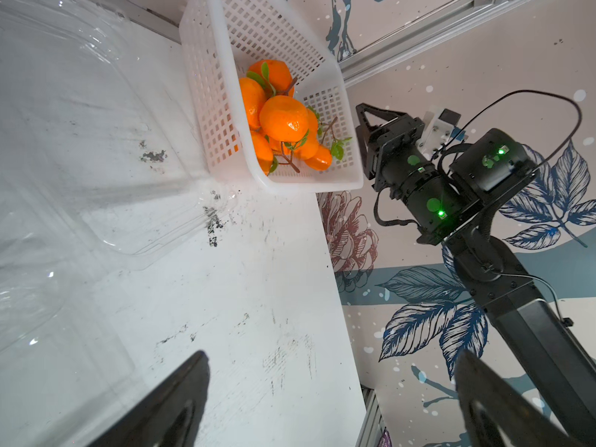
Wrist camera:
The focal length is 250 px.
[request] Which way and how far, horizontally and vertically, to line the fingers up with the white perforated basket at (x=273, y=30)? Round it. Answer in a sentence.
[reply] To line the gripper up with the white perforated basket at (x=273, y=30), it should move 9 centimetres left and 16 centimetres up.
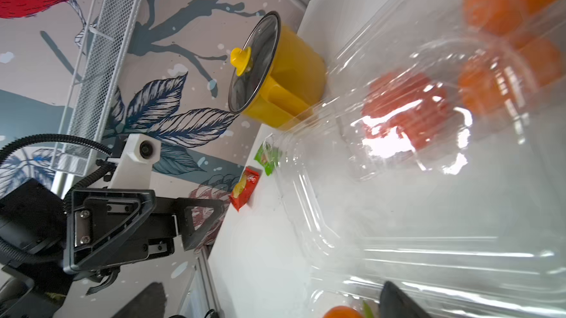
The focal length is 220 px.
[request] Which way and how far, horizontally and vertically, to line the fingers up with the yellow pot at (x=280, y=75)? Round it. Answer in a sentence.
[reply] To line the gripper up with the yellow pot at (x=280, y=75), it should move 1 centimetre right and 6 centimetres up.
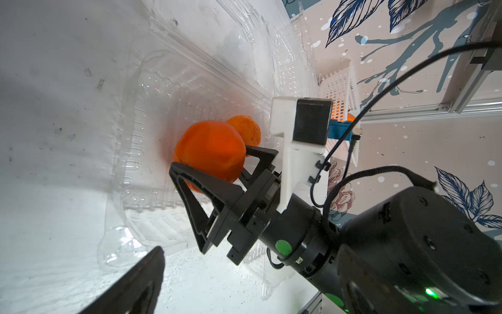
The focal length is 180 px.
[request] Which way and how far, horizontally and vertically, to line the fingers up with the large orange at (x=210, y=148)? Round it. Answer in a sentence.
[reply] To line the gripper up with the large orange at (x=210, y=148), it should move 4 centimetres left and 2 centimetres up.
